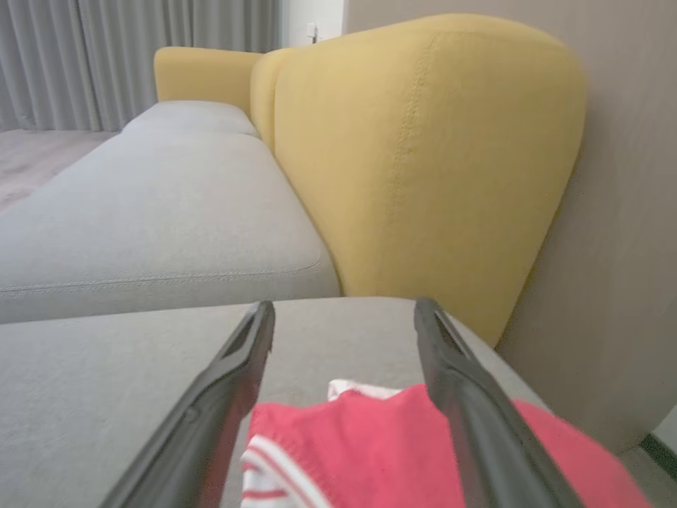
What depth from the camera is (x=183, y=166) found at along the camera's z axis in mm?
840

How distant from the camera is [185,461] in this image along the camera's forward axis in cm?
5.8

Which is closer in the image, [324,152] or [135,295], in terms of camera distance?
[135,295]

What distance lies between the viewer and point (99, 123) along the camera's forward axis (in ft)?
9.838

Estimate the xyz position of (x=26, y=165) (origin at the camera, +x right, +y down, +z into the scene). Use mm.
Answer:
(-1769, -504, 1968)

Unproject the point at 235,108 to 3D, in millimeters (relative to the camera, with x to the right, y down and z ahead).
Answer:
(-655, -921, 2286)

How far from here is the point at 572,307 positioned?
537 mm

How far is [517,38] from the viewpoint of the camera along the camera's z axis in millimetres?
421

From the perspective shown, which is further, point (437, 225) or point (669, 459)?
point (669, 459)

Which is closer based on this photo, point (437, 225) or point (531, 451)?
point (531, 451)

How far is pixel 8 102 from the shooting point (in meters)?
2.729

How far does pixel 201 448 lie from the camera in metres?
0.061

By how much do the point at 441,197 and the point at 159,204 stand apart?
18.38 inches

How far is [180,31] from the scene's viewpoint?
2.897 metres

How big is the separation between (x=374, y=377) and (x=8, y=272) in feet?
1.559

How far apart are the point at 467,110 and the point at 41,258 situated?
22.29 inches

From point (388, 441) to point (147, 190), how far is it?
66.4 centimetres
